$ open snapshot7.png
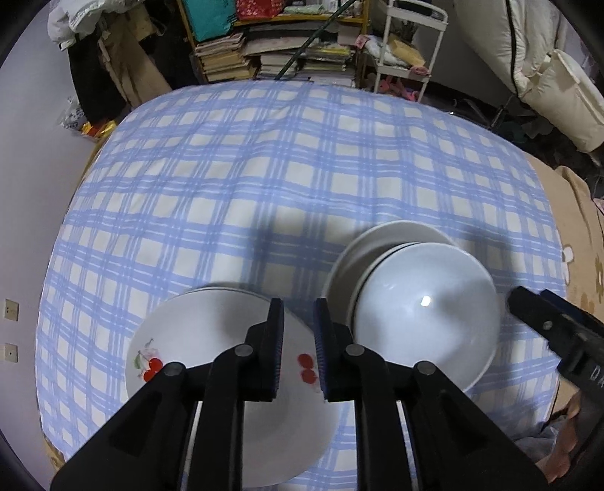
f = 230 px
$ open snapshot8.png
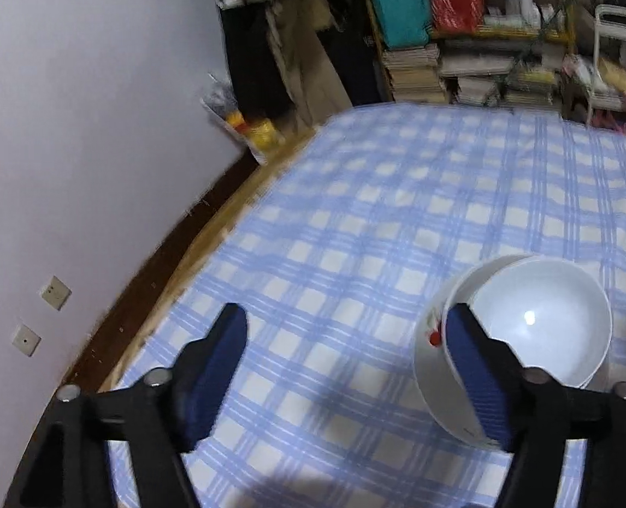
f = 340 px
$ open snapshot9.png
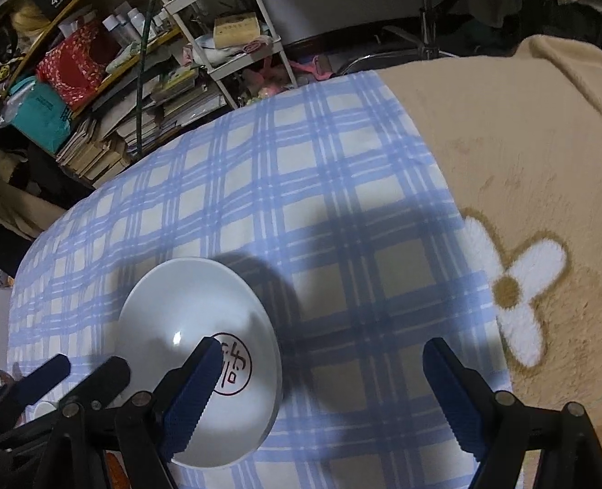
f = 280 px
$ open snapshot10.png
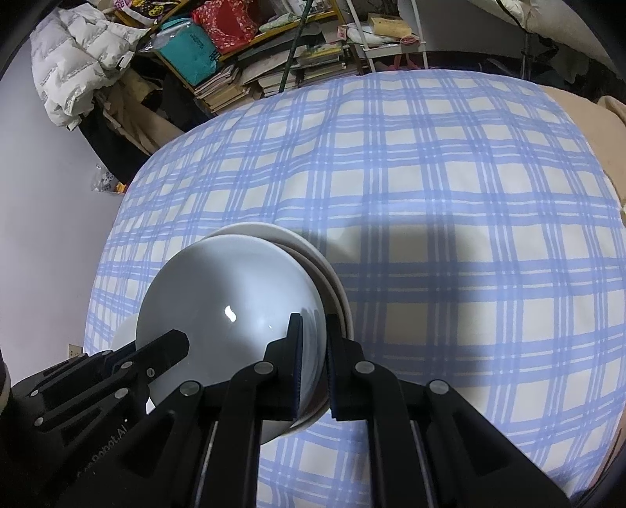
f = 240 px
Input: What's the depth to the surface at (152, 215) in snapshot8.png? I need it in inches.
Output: 44.5 in.
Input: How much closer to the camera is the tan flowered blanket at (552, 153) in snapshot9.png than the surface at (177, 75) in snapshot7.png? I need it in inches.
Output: 23.3 in.
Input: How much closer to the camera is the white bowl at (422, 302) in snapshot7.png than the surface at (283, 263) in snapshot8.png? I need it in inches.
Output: 10.7 in.
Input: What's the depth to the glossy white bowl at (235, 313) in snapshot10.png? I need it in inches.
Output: 6.0 in.
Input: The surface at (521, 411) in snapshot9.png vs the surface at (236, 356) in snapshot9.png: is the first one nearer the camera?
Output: Yes.
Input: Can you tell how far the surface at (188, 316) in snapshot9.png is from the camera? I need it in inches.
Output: 6.6 in.
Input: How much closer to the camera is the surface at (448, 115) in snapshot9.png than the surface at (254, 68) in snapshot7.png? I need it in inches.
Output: 23.3 in.
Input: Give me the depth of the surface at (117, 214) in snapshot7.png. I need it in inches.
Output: 9.5 in.
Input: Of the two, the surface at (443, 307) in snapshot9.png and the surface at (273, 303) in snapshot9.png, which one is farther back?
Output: The surface at (273, 303) in snapshot9.png.
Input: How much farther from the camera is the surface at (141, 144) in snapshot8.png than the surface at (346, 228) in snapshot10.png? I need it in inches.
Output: 32.4 in.
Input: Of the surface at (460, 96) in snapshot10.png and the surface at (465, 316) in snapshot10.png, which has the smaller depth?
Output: The surface at (465, 316) in snapshot10.png.
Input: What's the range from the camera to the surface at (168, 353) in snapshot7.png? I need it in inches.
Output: 6.8 in.
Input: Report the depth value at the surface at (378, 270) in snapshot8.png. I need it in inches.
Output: 14.7 in.
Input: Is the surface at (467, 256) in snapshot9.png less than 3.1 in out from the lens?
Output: No.
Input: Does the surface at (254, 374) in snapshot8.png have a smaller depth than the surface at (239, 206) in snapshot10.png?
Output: No.
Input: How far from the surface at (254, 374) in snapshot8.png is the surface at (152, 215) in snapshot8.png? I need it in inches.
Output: 38.9 in.
